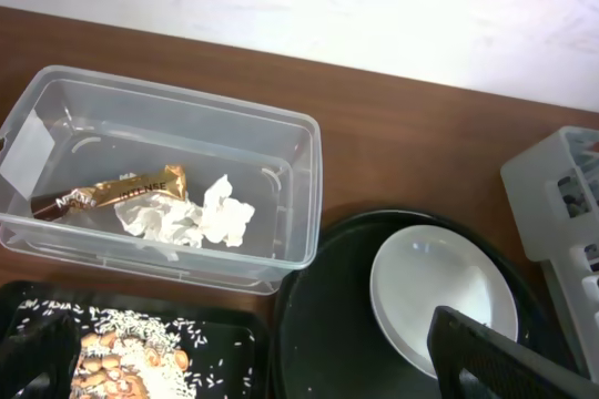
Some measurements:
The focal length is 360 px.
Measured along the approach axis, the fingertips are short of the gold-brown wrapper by 28.3 cm.
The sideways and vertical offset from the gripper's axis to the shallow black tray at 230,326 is 2.9 cm left and 22.5 cm down.
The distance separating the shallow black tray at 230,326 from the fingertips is 31.8 cm.
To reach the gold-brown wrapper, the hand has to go left.
